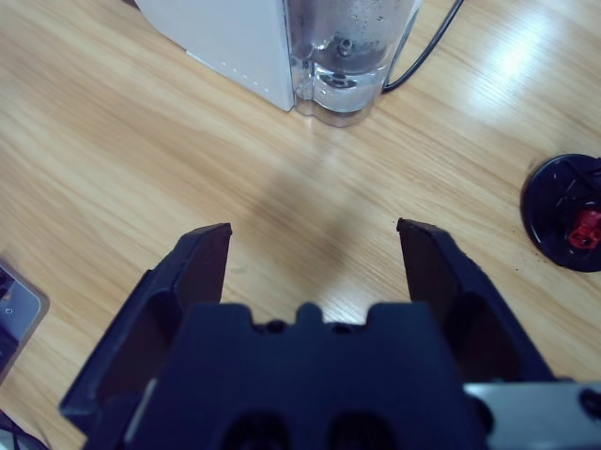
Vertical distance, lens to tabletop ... 25.4 cm.
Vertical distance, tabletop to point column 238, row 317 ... 19.6 cm.
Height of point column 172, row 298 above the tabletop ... 17.9 cm.
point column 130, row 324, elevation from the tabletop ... 18.8 cm.
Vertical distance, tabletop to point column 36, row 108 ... 0.0 cm.
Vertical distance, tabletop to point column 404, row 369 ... 20.5 cm.
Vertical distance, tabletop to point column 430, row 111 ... 0.0 cm.
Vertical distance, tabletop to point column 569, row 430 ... 20.9 cm.
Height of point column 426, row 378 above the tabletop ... 20.7 cm.
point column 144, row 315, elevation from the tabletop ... 18.4 cm.
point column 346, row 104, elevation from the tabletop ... 3.2 cm.
